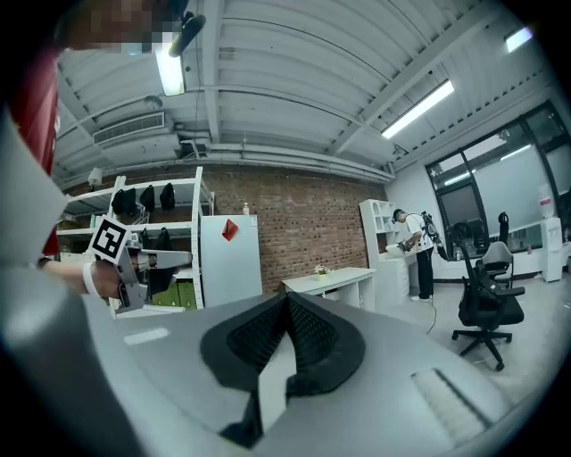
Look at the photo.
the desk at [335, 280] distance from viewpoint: 4.7 feet
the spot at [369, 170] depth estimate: 7.5 feet
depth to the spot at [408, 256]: 6.1 feet
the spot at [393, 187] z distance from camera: 9.0 feet
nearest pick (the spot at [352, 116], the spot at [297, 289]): the spot at [297, 289]
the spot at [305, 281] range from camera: 5.2 feet
